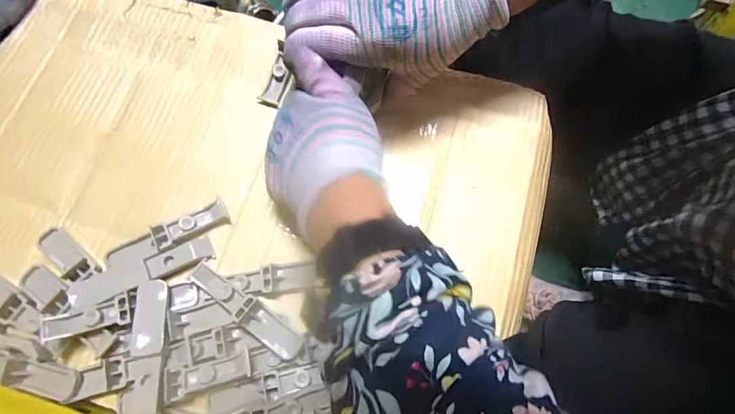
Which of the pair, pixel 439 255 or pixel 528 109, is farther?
pixel 528 109

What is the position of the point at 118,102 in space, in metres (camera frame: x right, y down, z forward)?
(-0.225, -0.095, 0.355)

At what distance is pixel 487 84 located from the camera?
0.35 meters

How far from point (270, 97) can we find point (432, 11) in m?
0.16

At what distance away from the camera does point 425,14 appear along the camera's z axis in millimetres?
254

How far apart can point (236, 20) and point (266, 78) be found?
0.07 m

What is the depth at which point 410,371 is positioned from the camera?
0.509 feet

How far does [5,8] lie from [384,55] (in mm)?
373

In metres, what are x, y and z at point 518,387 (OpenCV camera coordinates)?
(0.059, 0.070, 0.153)

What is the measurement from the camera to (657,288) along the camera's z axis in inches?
12.13

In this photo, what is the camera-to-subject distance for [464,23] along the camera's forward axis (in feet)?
0.87

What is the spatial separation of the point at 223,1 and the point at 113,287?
58.3cm

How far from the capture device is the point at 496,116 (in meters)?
0.35

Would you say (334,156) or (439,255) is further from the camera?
(334,156)

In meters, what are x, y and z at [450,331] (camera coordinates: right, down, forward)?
(0.035, 0.052, 0.165)

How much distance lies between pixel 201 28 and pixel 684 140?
465 millimetres

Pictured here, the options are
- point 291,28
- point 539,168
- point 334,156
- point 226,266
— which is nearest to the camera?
point 334,156

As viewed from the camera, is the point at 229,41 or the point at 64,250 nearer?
the point at 64,250

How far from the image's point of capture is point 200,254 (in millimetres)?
310

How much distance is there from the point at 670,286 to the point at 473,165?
0.18m

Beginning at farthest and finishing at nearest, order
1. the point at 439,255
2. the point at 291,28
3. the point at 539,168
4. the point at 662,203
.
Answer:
the point at 662,203 > the point at 539,168 > the point at 291,28 > the point at 439,255

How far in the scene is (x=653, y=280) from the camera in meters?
0.31

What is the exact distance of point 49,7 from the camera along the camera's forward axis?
37.3cm
